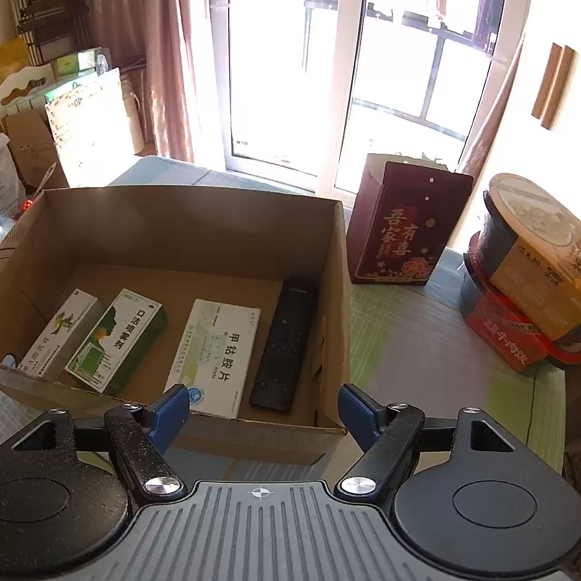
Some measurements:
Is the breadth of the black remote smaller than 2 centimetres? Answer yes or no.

no

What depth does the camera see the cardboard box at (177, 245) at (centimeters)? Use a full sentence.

The camera is separated from the cardboard box at (177, 245) by 37 centimetres.

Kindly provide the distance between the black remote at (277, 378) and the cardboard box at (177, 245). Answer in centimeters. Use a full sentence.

The distance of the black remote at (277, 378) from the cardboard box at (177, 245) is about 19 centimetres.

